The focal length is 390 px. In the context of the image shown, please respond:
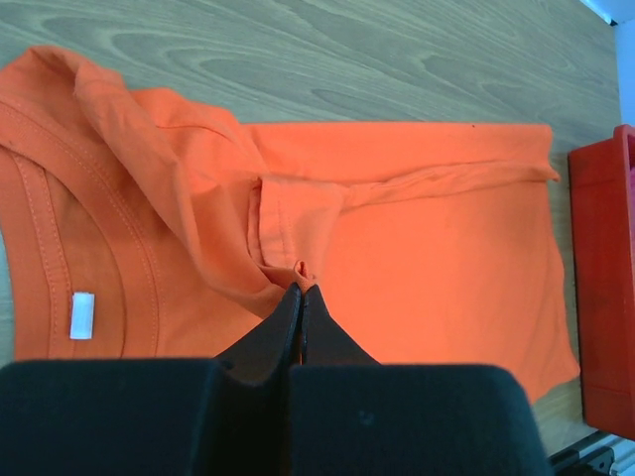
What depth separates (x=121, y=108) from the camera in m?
0.204

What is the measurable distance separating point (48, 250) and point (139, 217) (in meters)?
0.052

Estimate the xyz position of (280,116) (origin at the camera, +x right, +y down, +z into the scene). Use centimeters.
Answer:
(-3.2, -10.1, 31.2)

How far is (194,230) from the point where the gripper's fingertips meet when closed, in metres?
0.080

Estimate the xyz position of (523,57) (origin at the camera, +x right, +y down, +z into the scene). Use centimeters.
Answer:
(28.4, -26.0, 53.7)

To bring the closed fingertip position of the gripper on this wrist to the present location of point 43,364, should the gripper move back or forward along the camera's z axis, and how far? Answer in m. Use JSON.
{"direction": "back", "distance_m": 0.115}

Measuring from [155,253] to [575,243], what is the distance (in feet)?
1.924

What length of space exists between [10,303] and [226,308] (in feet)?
0.398

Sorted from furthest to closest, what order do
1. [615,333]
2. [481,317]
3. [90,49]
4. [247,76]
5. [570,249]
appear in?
[570,249]
[615,333]
[481,317]
[247,76]
[90,49]

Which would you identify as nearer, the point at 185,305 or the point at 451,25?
the point at 185,305

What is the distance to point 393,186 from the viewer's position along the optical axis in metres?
0.356

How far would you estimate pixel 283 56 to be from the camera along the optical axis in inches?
12.49

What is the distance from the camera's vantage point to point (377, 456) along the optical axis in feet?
0.096

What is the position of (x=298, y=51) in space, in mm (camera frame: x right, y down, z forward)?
(-19, -162, 326)

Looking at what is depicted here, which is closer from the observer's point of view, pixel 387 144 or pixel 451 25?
pixel 387 144

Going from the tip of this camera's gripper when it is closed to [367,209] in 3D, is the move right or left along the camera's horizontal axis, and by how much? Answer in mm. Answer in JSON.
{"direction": "right", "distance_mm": 49}

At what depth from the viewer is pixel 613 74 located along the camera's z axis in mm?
718

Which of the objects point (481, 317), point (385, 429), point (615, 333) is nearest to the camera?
point (385, 429)

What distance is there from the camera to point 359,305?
0.340m

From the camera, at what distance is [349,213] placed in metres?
0.340

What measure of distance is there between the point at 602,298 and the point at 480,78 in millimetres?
347

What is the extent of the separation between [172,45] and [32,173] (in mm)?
126

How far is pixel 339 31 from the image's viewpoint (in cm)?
35.4

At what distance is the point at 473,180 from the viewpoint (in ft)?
1.426

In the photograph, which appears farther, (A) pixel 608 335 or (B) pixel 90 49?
(A) pixel 608 335

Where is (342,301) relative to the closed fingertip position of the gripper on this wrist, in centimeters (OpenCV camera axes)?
(2.6, 3.1, 18.1)

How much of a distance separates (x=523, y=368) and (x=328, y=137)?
37.3cm
